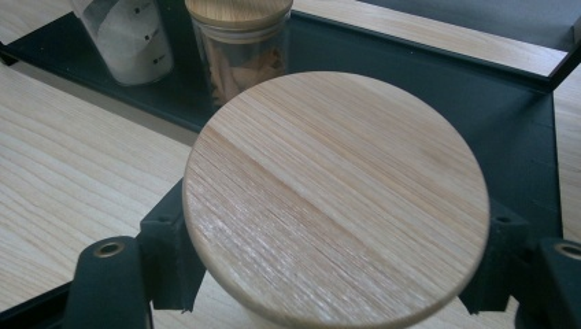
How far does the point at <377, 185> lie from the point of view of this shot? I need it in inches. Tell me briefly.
Relative to the camera, the point at <377, 185> sits at a depth of 2.8 inches.
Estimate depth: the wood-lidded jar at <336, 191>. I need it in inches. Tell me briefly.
The wood-lidded jar at <336, 191> lies at roughly 2.7 inches from the camera.
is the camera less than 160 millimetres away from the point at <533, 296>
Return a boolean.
true
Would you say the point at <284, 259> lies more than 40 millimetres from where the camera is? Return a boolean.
true
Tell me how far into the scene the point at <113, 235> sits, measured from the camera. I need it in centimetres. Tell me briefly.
The estimated depth of the point at <113, 235> from the camera is 18.6 centimetres.
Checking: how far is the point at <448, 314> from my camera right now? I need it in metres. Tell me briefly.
The camera is separated from the point at <448, 314> by 0.163 metres.
